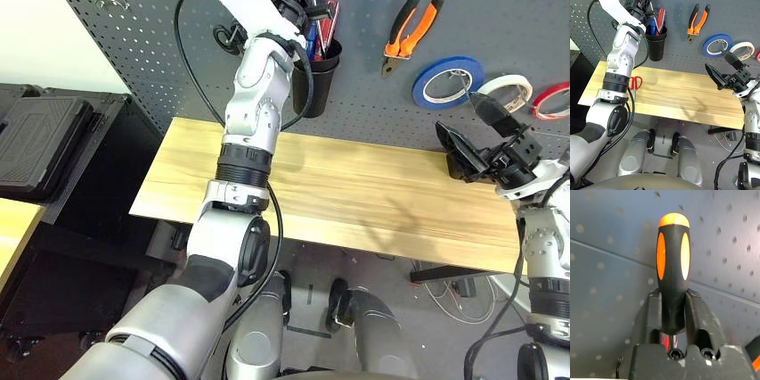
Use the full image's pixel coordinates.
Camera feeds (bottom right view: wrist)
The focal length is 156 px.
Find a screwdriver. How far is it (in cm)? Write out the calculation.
Position in the image: (672, 272)
Opposite edges: (673, 213), (673, 335)
Span in the image = 335 - 213 = 122 px
True span ≈ 8.7 cm
Distance = focal length · true span / span in the image = 156 · 8.7 / 122 = 11.1 cm
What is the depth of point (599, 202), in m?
0.12
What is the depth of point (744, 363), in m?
0.06
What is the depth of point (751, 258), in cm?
19.2
